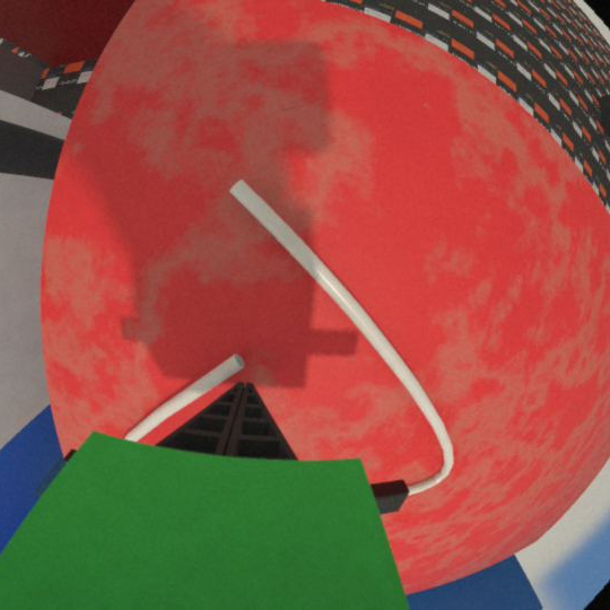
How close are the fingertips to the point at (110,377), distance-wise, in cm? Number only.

7.4

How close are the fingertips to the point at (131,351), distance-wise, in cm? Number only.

5.8

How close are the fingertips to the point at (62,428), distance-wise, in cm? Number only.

14.7

